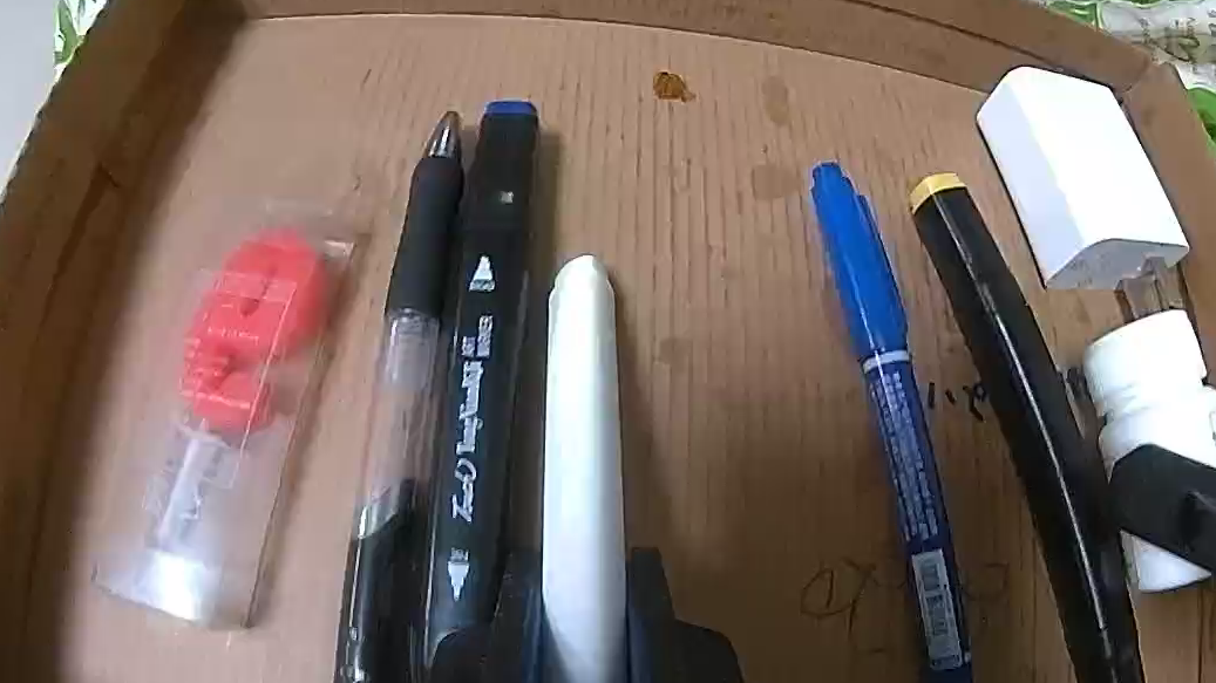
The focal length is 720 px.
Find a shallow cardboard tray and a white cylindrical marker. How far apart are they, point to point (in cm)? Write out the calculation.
Shallow cardboard tray: pixel (66, 225), depth ~ 13.0 cm
White cylindrical marker: pixel (583, 459), depth ~ 11.6 cm
Gap across the image ~ 12.6 cm
Depth gap = 13.0 - 11.6 = 1.4 cm
Total distance = sqrt(gap across the image**2 + depth gap**2) = sqrt(12.6**2 + 1.4**2) = 12.7 cm
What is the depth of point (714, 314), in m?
0.149
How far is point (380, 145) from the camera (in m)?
0.162
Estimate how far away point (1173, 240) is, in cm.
13.8
